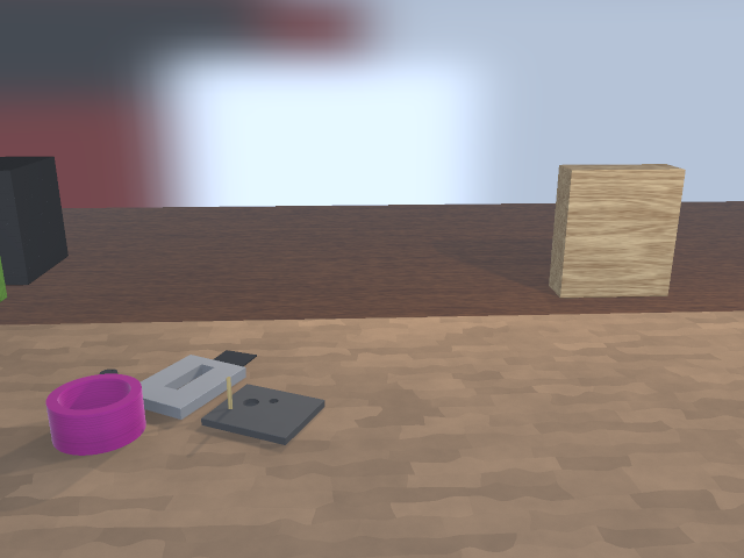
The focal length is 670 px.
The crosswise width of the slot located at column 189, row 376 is 0.022 m.
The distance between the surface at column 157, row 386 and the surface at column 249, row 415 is 0.140 m.
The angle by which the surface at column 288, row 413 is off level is 0 degrees.
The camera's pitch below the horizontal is 18 degrees.
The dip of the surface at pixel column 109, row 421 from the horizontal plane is 90 degrees.
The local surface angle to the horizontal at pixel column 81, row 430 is 90 degrees.
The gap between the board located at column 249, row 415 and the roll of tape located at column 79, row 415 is 0.063 m.
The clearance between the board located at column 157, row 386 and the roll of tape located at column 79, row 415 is 0.012 m.
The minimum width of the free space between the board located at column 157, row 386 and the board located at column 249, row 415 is 0.024 m.
